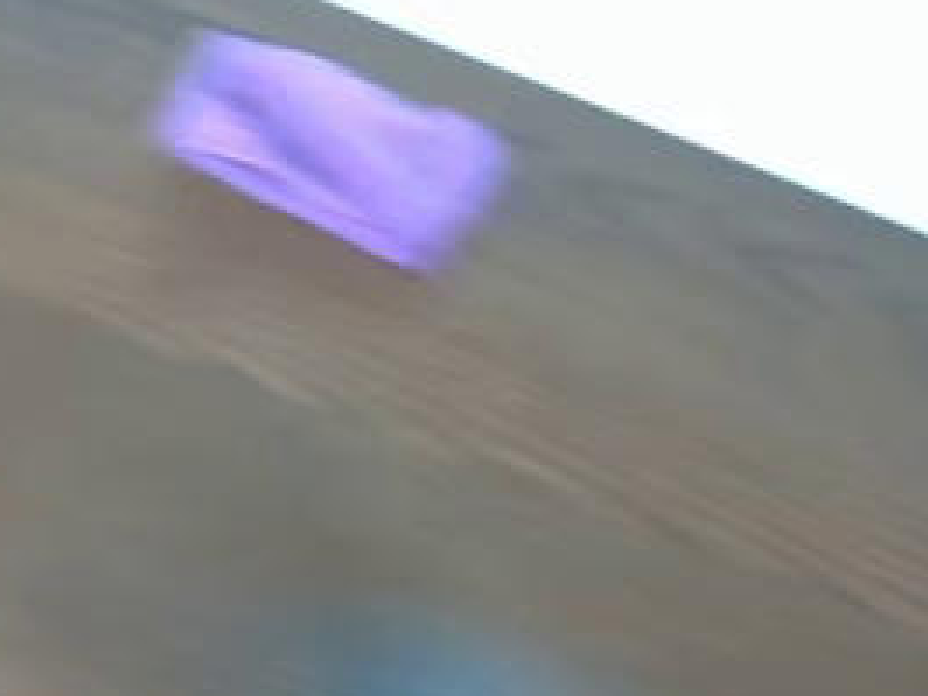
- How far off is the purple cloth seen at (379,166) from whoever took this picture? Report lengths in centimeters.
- 59.8 centimeters
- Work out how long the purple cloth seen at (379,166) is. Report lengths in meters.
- 0.175 meters
